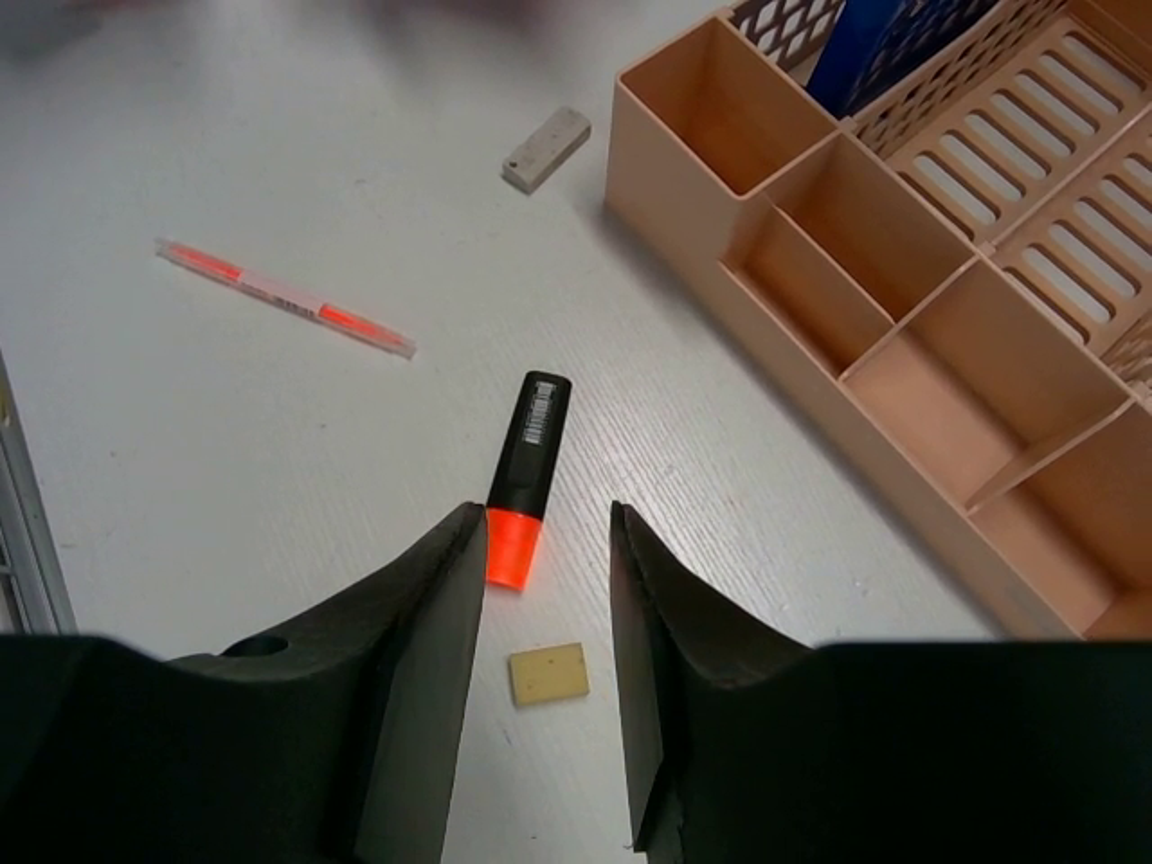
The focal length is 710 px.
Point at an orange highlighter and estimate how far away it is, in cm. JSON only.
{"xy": [517, 499], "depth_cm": 32.4}
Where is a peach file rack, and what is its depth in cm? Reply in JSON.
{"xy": [929, 261], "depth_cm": 30.9}
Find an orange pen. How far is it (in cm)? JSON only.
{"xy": [310, 306], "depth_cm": 36.4}
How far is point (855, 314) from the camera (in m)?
0.323
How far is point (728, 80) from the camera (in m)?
0.340
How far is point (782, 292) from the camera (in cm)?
35.7
